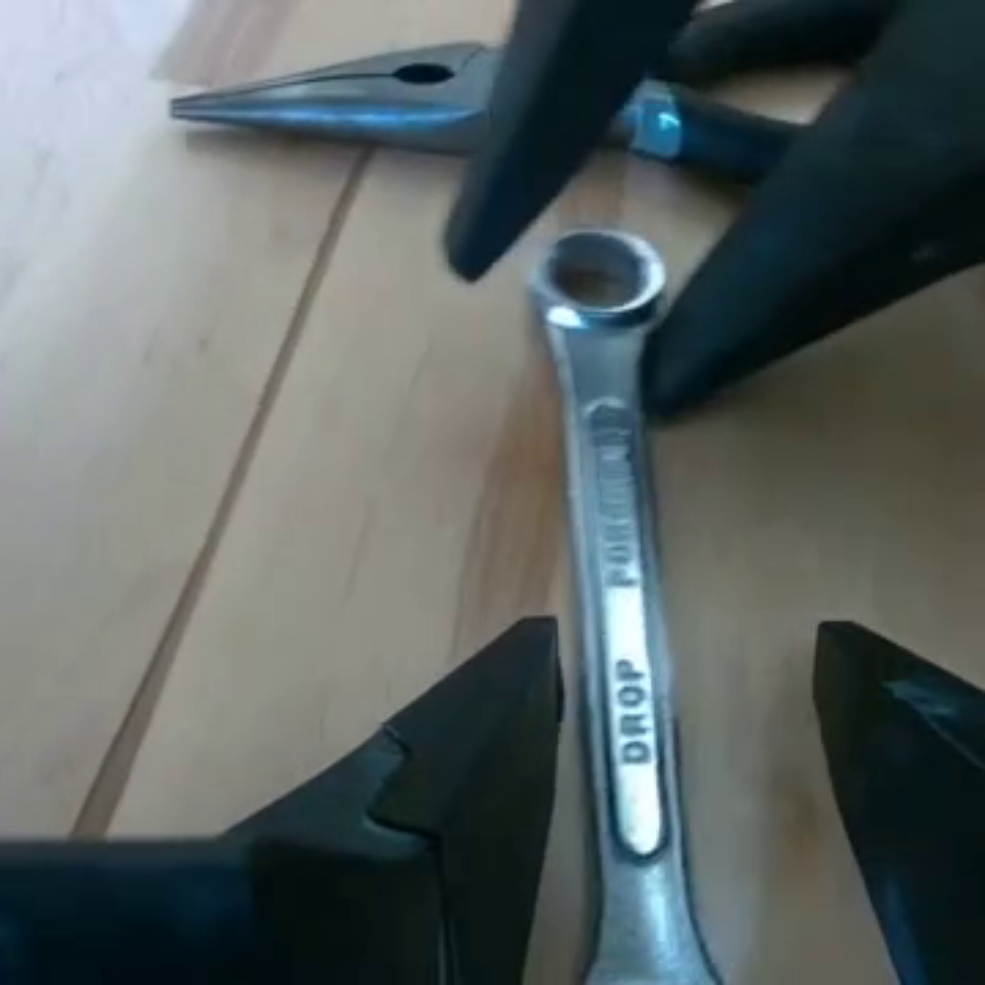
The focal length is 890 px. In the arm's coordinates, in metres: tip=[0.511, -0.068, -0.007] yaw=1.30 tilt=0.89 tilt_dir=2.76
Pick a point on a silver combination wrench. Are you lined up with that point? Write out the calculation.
Silver combination wrench: pixel (622, 616)
Where the gripper would land if lowered straight down: (691, 656)
Gap right in the picture ≈ -0.010 m
Gap up in the picture ≈ 0.000 m
Picture right, in the arm's axes = (cos(yaw), sin(yaw)) = (cos(1.30), sin(1.30)) = (0.267, 0.964)
Picture up, in the arm's axes = (-sin(yaw), cos(yaw)) = (-0.964, 0.267)
Move = gap right × picture right + gap up × picture up = -0.010 × (0.267, 0.964) + 0.000 × (-0.964, 0.267) = (-0.003, -0.010) m
New position = tip + move = (0.511, -0.068) + (-0.003, -0.010) = (0.508, -0.078) m
Distance to move = √((-0.003)² + (-0.010)²) = 0.010 m
Lined up (within 0.02 m)? 0.010 < 0.02, so yes
